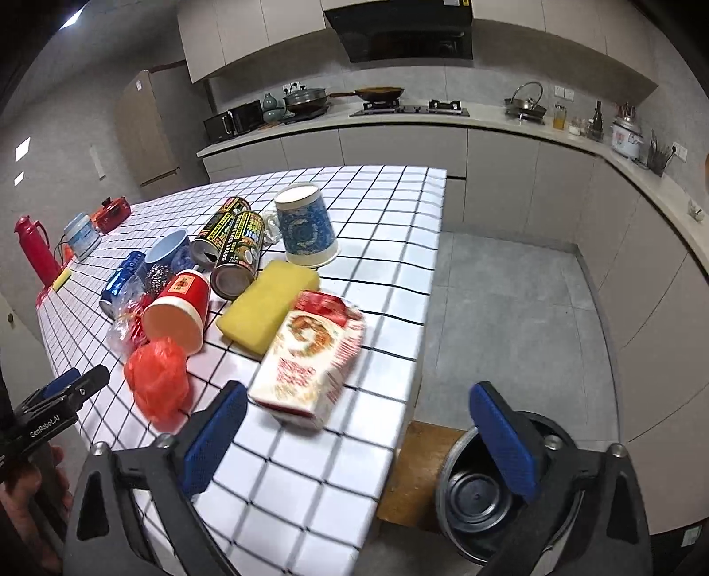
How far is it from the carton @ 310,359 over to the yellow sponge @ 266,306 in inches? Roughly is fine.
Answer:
3
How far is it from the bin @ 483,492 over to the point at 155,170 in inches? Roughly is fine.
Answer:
117
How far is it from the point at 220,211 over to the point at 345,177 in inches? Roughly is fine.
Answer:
10
